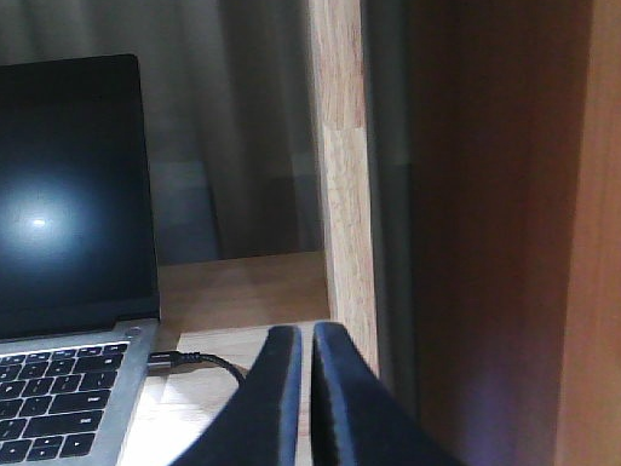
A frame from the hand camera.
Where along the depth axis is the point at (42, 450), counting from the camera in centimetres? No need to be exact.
35
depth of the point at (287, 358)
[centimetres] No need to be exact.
10
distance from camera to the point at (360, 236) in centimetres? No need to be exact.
26
